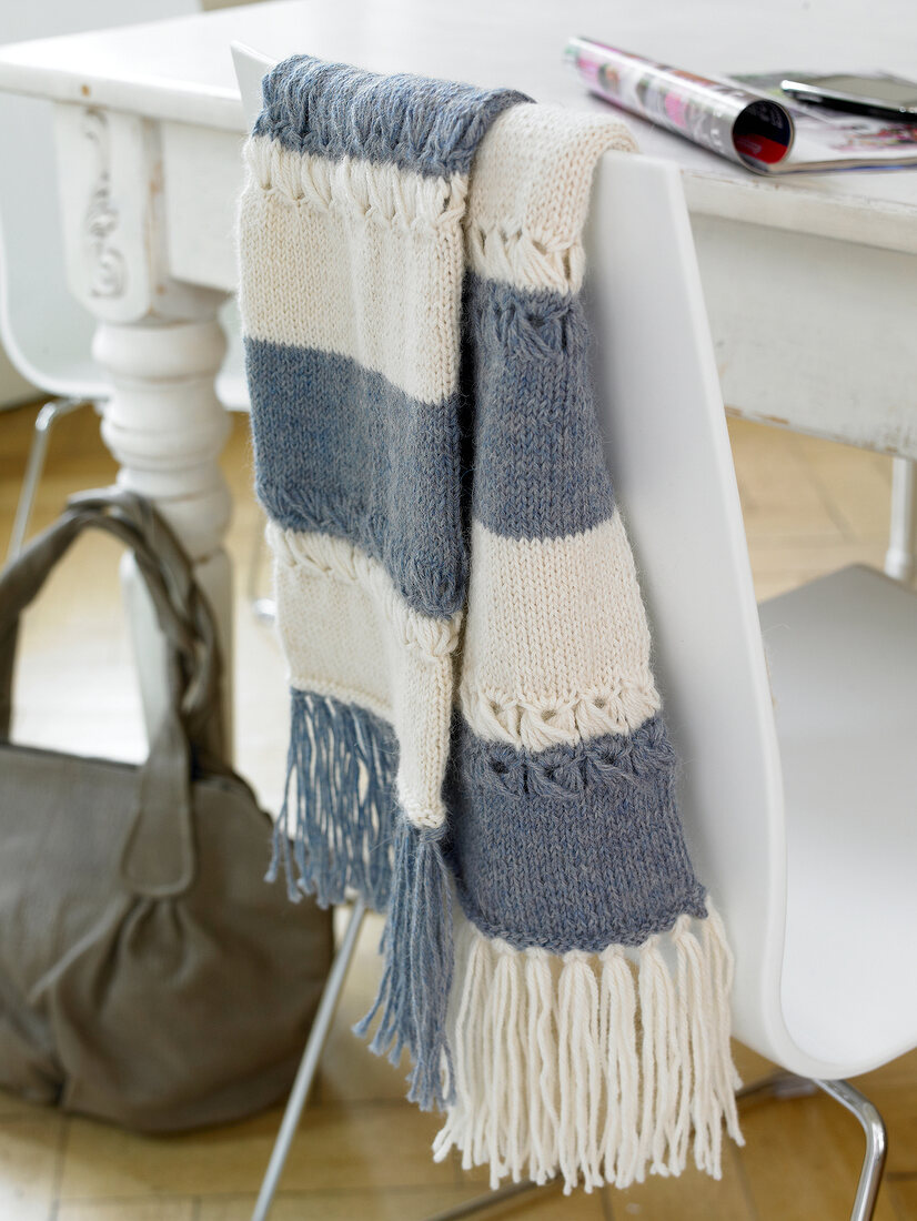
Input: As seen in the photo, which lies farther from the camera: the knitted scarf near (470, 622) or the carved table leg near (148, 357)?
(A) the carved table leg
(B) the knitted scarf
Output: A
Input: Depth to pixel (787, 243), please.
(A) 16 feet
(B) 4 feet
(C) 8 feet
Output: B
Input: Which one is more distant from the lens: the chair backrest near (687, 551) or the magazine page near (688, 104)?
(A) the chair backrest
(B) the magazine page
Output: B
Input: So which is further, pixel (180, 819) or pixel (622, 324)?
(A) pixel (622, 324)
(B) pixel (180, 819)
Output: B
